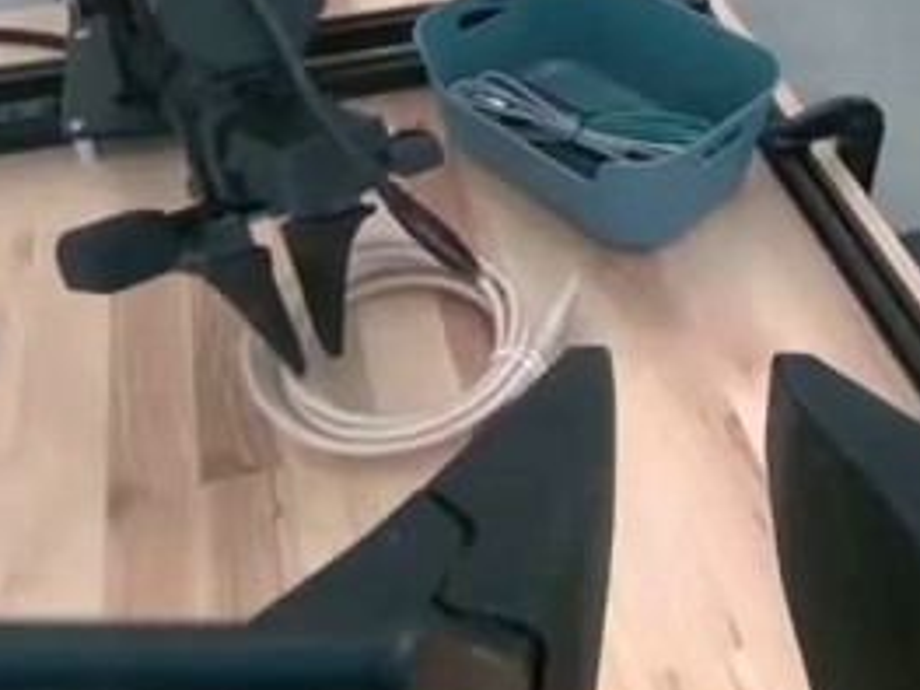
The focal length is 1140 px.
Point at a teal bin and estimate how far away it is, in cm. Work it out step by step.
Location: (564, 26)
Endpoints: (427, 11), (744, 176)
Apparent span = sqrt((744 - 427)**2 + (176 - 11)**2) = 357 px
Real span ~ 22.4 cm
Depth = focal length * real span / apparent span = 1140 * 22.4 / 357 = 71.5 cm
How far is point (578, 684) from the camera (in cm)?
7.6
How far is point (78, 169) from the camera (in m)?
0.708
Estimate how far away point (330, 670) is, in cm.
3.5
